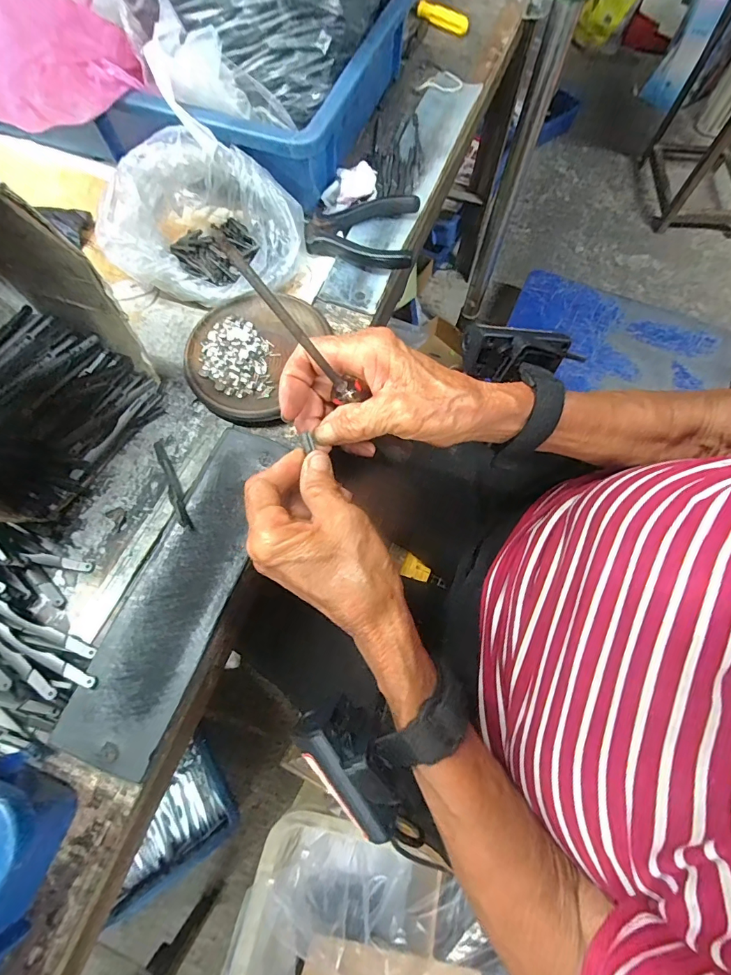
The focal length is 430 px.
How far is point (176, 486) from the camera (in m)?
0.298
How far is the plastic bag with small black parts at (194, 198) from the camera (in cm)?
34.7
